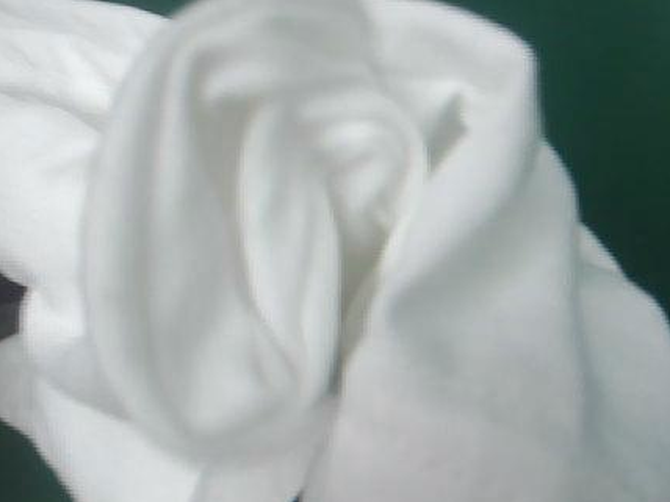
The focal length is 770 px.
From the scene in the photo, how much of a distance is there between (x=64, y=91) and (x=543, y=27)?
0.101 m

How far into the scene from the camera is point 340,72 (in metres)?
0.130

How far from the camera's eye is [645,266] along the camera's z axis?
125 millimetres

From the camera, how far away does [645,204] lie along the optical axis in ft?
0.405

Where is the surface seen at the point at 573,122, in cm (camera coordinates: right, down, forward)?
(4.1, -2.2, 12.9)

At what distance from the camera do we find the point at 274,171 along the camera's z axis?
12.8 centimetres

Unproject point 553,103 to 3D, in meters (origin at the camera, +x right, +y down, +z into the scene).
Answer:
(0.038, -0.025, 0.131)

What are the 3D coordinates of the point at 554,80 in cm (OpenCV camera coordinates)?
(3.8, -2.9, 13.0)

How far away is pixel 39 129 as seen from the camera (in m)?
0.159

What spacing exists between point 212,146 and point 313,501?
66mm

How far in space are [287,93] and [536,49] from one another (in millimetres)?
43

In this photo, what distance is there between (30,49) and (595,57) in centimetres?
12.3

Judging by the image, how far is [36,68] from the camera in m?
0.177

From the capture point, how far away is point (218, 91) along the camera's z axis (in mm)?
133

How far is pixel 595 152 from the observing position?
0.418 ft

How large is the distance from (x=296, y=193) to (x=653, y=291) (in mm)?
61

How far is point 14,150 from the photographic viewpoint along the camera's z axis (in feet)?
0.519
